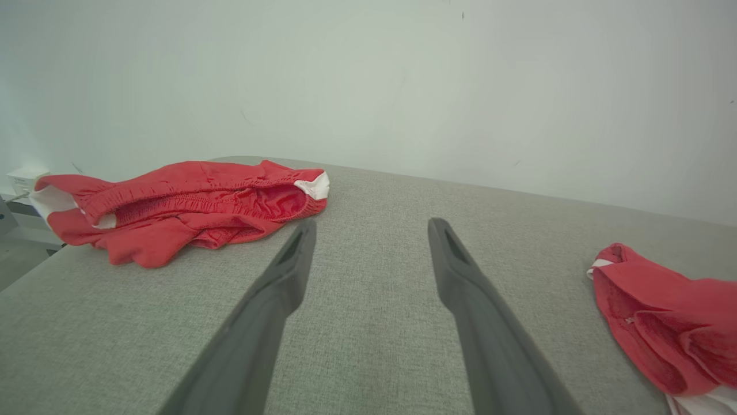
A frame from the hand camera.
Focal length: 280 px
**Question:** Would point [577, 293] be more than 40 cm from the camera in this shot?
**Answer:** no

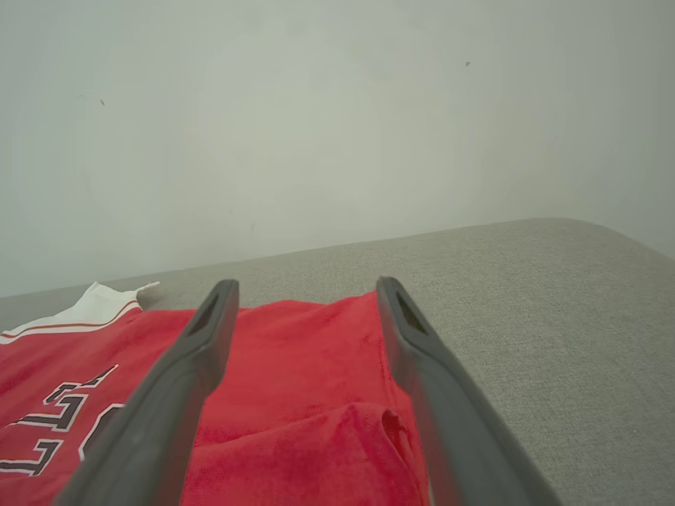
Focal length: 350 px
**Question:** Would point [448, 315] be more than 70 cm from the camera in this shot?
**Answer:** no

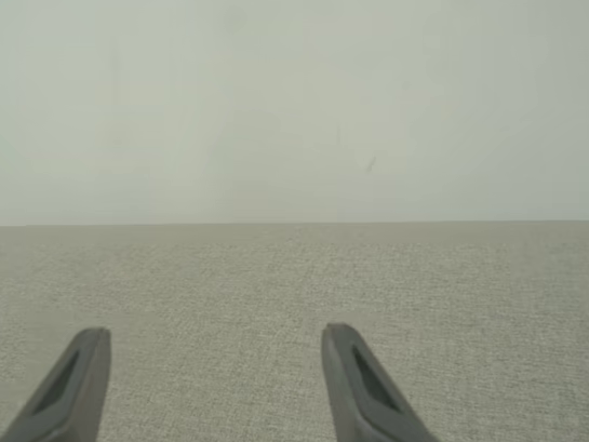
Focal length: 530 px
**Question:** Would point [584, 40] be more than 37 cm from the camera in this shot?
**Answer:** yes

